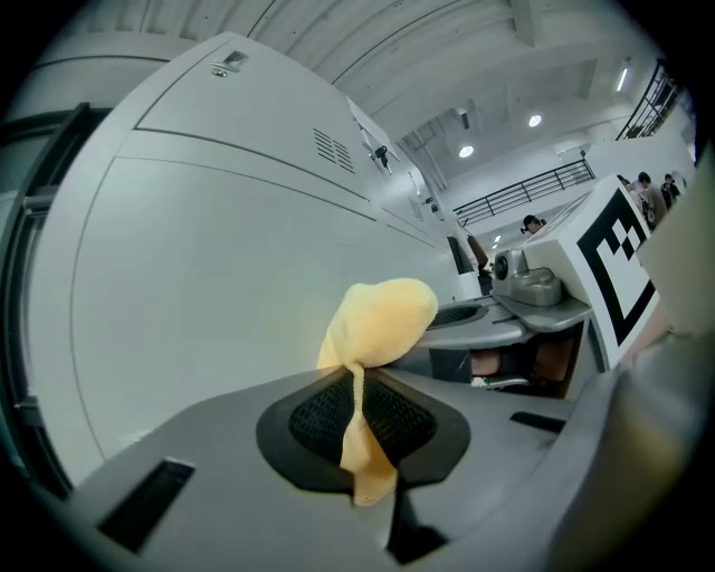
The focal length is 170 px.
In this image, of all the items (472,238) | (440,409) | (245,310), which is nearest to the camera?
(440,409)

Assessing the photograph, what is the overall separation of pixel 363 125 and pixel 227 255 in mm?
473

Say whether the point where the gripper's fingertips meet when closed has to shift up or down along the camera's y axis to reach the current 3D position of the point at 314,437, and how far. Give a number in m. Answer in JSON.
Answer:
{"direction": "down", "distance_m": 0.020}

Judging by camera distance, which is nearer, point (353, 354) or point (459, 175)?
point (353, 354)

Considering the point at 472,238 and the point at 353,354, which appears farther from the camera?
the point at 472,238

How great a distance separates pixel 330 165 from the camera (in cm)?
18.2

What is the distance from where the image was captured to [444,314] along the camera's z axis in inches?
4.80

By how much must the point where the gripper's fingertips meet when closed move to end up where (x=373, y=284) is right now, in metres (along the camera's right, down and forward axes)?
(0.010, -0.051, 0.072)

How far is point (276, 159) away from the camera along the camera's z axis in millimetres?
125

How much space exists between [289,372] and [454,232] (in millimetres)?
1722

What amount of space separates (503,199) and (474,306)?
7558 mm

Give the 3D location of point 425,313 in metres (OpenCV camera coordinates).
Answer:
(0.040, 0.018, 0.094)

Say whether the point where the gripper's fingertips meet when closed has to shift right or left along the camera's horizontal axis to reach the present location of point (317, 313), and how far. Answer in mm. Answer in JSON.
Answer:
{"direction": "left", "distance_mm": 37}

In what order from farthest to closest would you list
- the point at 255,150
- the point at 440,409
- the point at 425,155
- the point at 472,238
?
the point at 425,155 > the point at 472,238 > the point at 255,150 > the point at 440,409

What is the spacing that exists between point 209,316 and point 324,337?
0.246 feet

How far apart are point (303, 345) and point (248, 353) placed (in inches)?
1.38

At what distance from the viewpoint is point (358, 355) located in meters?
0.097

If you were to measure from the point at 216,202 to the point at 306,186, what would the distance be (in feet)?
0.280

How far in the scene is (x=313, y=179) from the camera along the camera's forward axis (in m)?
0.154

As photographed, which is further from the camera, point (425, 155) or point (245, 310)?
point (425, 155)

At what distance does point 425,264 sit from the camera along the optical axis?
0.337 metres

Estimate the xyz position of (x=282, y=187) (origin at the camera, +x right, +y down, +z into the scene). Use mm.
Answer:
(-62, -79, 123)

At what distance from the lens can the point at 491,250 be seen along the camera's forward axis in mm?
5761

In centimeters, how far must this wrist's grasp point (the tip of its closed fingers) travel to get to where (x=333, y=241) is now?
10.4

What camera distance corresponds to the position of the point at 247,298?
3.42 inches

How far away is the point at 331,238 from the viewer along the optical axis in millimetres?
151

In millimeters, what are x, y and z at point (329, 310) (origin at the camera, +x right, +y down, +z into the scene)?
(-22, 22, 129)
